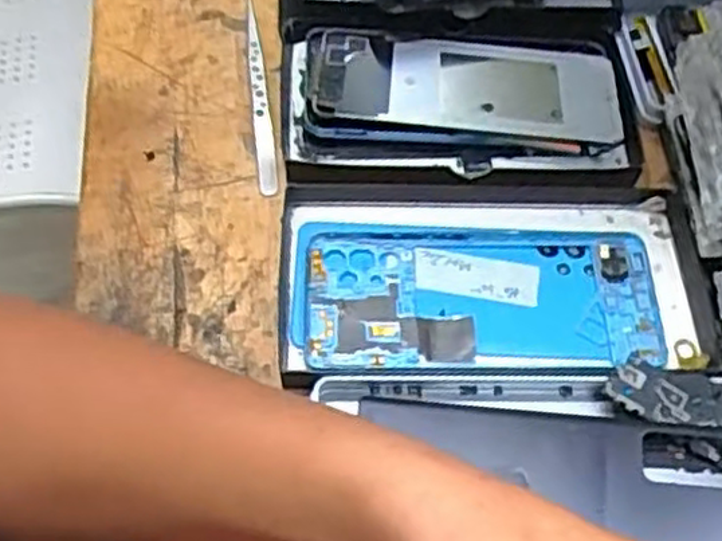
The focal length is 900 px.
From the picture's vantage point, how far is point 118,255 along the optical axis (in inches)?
16.41

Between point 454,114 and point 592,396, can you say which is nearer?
point 592,396

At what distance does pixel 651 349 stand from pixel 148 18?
0.320m

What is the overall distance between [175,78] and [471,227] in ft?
0.586

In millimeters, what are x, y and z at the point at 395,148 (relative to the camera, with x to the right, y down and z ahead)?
(17, -61, 454)

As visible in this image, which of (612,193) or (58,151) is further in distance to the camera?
(58,151)

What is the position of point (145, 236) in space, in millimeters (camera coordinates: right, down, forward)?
(-101, -15, 424)

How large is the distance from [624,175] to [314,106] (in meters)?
0.156

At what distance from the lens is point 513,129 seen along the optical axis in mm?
456

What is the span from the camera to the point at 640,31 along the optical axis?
1.652ft

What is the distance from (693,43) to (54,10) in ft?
2.090

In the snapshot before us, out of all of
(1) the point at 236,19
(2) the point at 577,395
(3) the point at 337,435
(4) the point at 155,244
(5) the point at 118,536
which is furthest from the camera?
(1) the point at 236,19

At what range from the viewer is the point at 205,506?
0.902 ft

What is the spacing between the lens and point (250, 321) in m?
0.402

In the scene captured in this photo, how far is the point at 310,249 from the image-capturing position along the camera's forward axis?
16.29 inches

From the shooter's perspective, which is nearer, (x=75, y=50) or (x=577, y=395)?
(x=577, y=395)

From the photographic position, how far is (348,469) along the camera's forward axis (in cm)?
25.0

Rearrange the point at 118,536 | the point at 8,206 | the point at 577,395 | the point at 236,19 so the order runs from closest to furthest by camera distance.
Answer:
1. the point at 118,536
2. the point at 577,395
3. the point at 236,19
4. the point at 8,206

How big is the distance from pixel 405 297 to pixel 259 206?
88 mm

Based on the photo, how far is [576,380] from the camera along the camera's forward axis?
38.1cm

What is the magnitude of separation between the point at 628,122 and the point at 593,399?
0.158 meters

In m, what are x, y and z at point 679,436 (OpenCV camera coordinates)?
(0.131, 0.069, 0.365)

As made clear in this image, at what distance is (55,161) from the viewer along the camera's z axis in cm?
80.6
